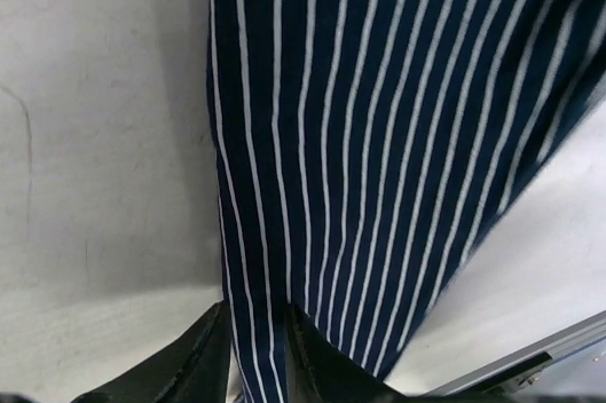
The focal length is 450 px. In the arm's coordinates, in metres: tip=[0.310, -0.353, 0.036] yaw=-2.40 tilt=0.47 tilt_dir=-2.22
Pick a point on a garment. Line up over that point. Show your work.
Garment: at (386, 110)
Spot straight below the gripper: (248, 293)
Error right in the image ≈ 0.044 m
Error up in the image ≈ 0.057 m
Image right, in the arm's axes = (cos(yaw), sin(yaw)) = (cos(-2.40), sin(-2.40)) = (-0.737, -0.675)
Image up, in the arm's axes = (-sin(yaw), cos(yaw)) = (0.675, -0.737)
Move = error right × image right + error up × image up = 0.044 × (-0.737, -0.675) + 0.057 × (0.675, -0.737) = (0.006, -0.072) m
Target = tip + move = (0.310, -0.353) + (0.006, -0.072) = (0.316, -0.425) m
Distance to move = √(0.006² + (-0.072)²) = 0.072 m
Lined up before the move (within 0.02 m)? 0.072 ≥ 0.02, so no
